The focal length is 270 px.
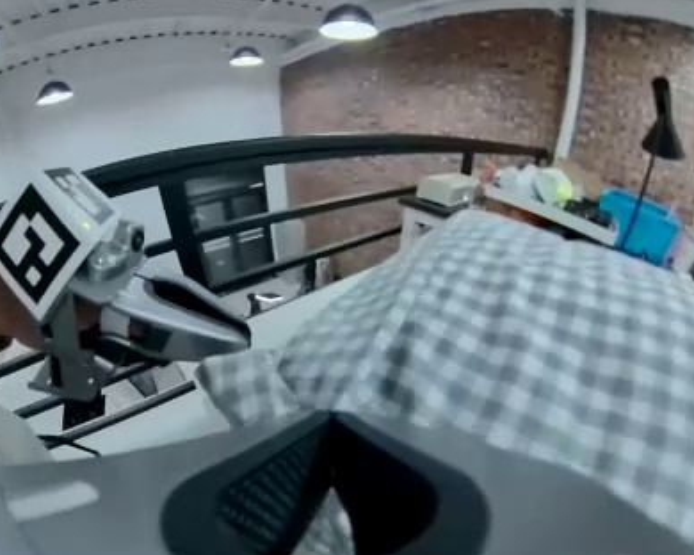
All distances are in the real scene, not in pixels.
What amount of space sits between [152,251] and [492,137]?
3215 millimetres

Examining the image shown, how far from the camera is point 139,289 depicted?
0.521ft

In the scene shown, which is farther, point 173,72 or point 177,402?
point 173,72

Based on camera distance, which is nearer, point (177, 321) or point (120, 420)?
point (177, 321)

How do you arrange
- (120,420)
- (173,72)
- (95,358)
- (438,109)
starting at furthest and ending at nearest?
(173,72) > (438,109) > (120,420) > (95,358)

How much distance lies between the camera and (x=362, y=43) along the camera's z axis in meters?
3.389

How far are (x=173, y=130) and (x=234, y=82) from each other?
1633mm

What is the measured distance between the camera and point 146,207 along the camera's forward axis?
13.984ft

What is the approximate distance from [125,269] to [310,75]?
235.48 inches

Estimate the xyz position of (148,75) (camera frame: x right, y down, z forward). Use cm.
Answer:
(-357.7, -375.4, 351.1)

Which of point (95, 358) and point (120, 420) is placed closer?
point (95, 358)

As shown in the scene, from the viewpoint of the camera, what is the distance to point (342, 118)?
4315 millimetres

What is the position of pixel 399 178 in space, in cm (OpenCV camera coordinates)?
(78.0, -145.6, 381.7)

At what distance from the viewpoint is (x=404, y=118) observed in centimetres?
336.8

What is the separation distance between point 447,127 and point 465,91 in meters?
0.469

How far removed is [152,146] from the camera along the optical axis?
4215 mm

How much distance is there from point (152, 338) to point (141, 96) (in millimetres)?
6070

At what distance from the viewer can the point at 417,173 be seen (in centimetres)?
352.8

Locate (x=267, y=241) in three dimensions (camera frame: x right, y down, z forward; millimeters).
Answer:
(-1952, -912, 6430)

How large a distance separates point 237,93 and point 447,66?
14.452 feet

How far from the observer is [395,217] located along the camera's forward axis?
4035mm

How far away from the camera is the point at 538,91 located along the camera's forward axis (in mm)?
2006

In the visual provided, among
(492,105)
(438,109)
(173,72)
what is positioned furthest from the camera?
(173,72)
